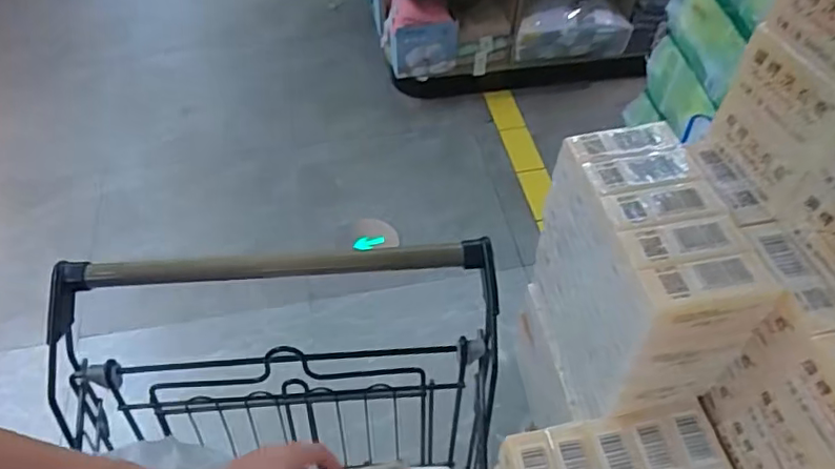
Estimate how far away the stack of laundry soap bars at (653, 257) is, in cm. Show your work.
Endpoints: (653, 123), (653, 405)
True span ≈ 23.9 cm
Span in pixels = 405 − 123 = 282 px
Focal length ≈ 600 px
Distance from the camera = focal length × true span ÷ span in pixels = 600 × 23.9 ÷ 282 = 50.9 cm
